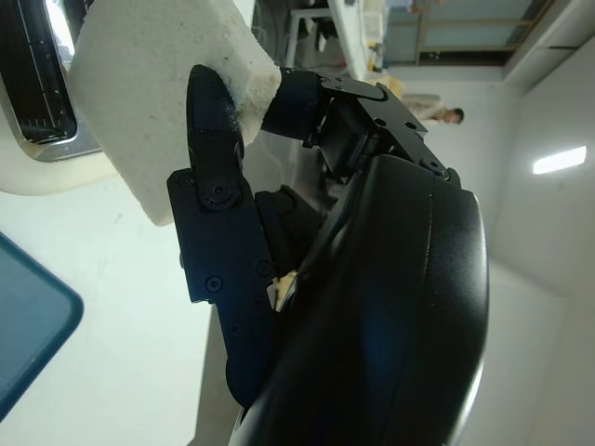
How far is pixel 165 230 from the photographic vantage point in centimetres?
48.9
